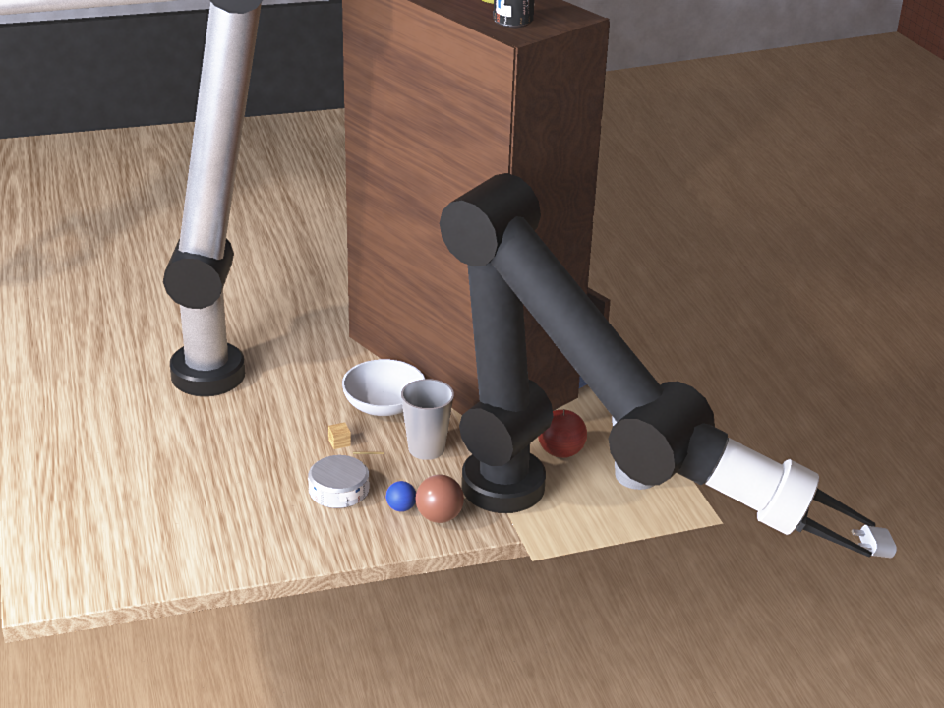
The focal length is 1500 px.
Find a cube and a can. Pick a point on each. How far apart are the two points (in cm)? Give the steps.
Cube: at (339, 436), depth ≈ 220.2 cm
Can: at (338, 481), depth ≈ 209.4 cm
Offset in the image plane ≈ 5.8 cm
Depth offset = 220.2 − 209.4 = 10.8 cm
Total distance = √(offset in the image plane² + depth offset²) = √(5.8² + 10.8²) = 12.3 cm
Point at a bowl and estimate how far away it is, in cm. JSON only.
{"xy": [379, 385], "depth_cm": 233.9}
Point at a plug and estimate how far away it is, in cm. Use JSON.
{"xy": [876, 541], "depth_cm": 177.3}
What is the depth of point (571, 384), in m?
2.310
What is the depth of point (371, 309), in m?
2.382
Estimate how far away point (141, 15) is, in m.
2.990
